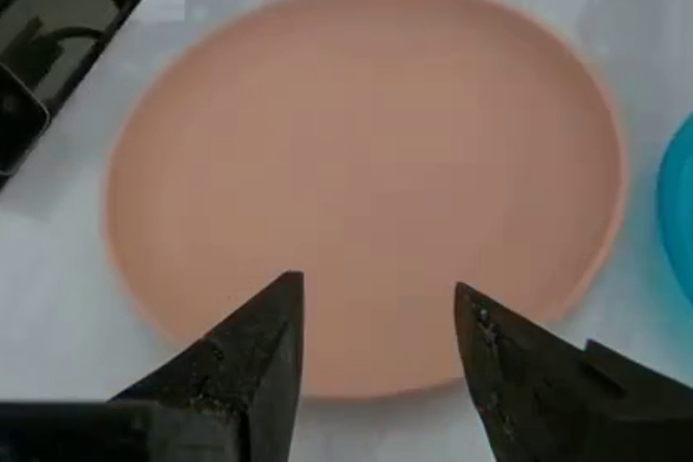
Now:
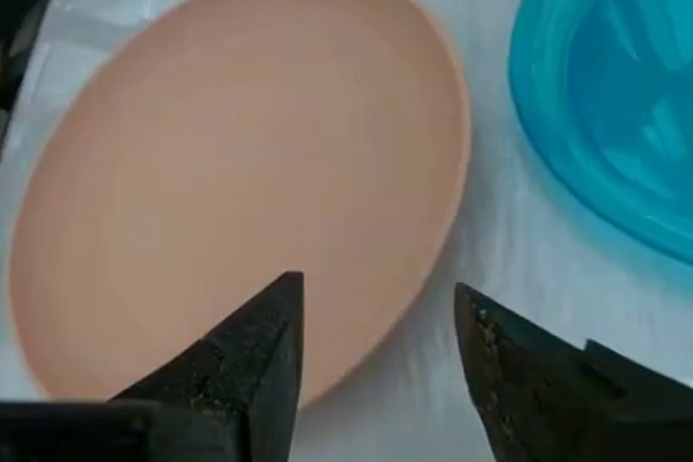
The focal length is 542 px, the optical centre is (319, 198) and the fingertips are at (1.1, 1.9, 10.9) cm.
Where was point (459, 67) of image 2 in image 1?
[623, 147]
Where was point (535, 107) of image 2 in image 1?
[676, 206]
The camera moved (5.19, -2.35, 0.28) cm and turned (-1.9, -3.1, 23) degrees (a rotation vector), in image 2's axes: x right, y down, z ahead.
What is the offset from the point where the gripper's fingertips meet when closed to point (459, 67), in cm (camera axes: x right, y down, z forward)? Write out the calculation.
In image 1: (623, 147)
Lens distortion: small
With the camera's turn undone = (623, 147) rotated by (1.9, 3.1, -23) degrees = (614, 2)
Parallax in x = 614 - 459 = 155 px
Pixels from centre = 614 - 319 = 295 px
Depth = (focal length × move right - pixels from centre × move ahead) / parallax = (542 × 5.19 - 295 × 0.28) / 155 = (2812.98 - 82.6) / 155 = 2730.38 / 155 = 17.6 cm
Right of the camera = (x - centre x) × depth / focal length = (459 - 319) × 17.6 / 542 = 4.5 cm
Down from the camera = (y - centre y) × depth / focal length = (67 - 198) × 17.6 / 542 = -4.3 cm
Offset = (right, down, depth) - fingertips = (4.5, -4.3, 17.6) - (1.1, 1.9, 10.9) = (3.4, -6.2, 6.7) cm
Between the fingers? no
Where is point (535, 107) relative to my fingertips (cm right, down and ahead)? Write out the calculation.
In image 1: (676, 206)
Lens distortion: small
With the camera's turn undone = (676, 206) rotated by (1.9, 3.1, -23) degrees = (690, 36)
Parallax in x = 690 - 535 = 155 px
Pixels from centre = 690 - 319 = 371 px
Depth = (focal length × move right - pixels from centre × move ahead) / parallax = (542 × 5.19 - 371 × 0.28) / 155 = (2812.98 - 103.88) / 155 = 2709.1 / 155 = 17.5 cm
Right of the camera = (x - centre x) × depth / focal length = (535 - 319) × 17.5 / 542 = 7.0 cm
Down from the camera = (y - centre y) × depth / focal length = (107 - 198) × 17.5 / 542 = -2.9 cm
Offset = (right, down, depth) - fingertips = (7.0, -2.9, 17.5) - (1.1, 1.9, 10.9) = (5.9, -4.8, 6.6) cm
Between the fingers? no
